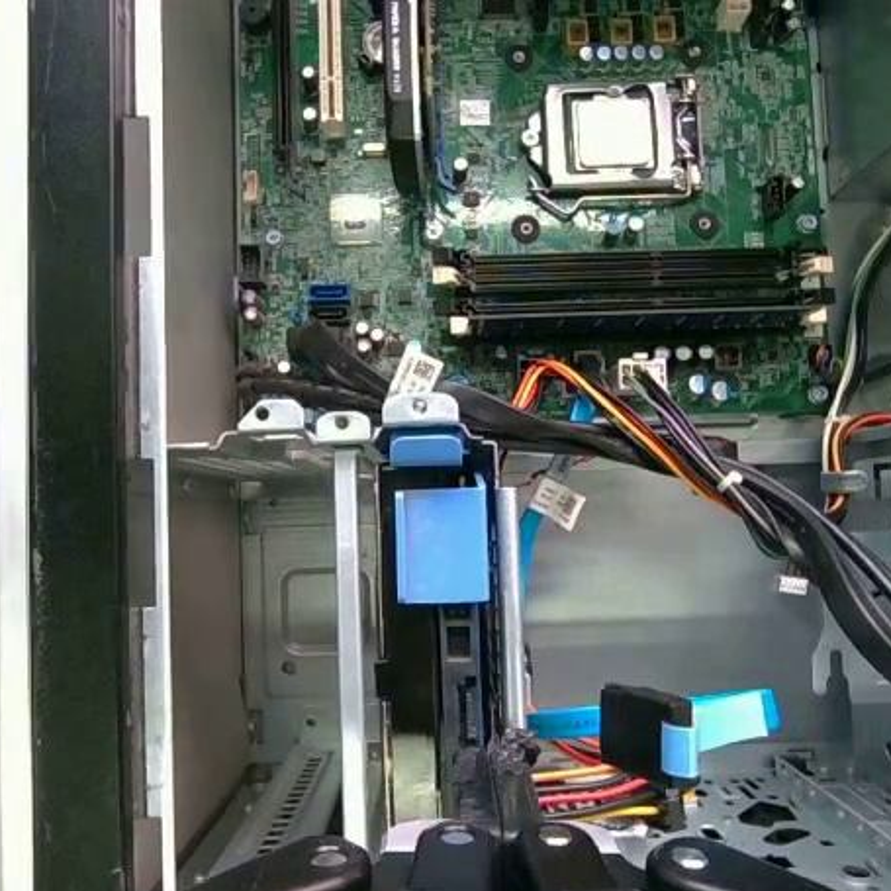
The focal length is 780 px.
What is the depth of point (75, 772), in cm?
15.7
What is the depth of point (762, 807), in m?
0.28
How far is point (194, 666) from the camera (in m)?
0.25
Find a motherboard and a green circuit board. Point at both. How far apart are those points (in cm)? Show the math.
Motherboard: pixel (504, 185), depth: about 32.3 cm
Green circuit board: pixel (754, 93), depth: about 32.6 cm
Difference in the image plane: about 11.4 cm
Depth difference = 32.6 - 32.3 = 0.3 cm
Straight-line distance = sqrt(difference in the image plane^2 + depth difference^2) = sqrt(11.4^2 + 0.3^2) = 11.4 cm
